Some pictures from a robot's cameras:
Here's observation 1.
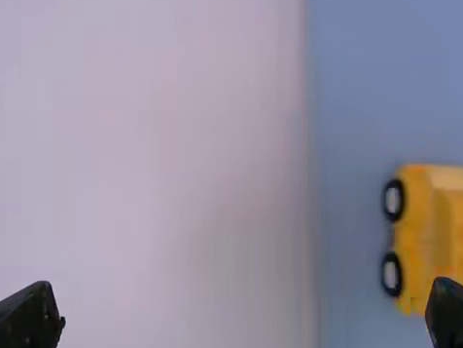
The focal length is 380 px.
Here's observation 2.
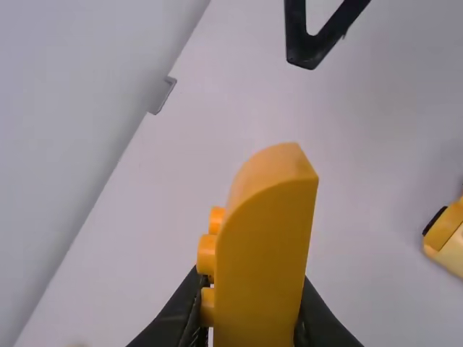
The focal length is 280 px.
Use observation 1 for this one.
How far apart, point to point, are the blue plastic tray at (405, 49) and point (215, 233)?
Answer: around 18.8 cm
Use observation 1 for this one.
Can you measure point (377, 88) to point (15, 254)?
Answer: around 27.4 cm
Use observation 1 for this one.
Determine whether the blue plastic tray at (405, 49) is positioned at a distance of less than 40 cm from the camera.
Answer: yes
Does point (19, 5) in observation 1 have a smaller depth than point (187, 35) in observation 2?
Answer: yes
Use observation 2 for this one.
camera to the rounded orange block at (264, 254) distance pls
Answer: around 6.3 cm
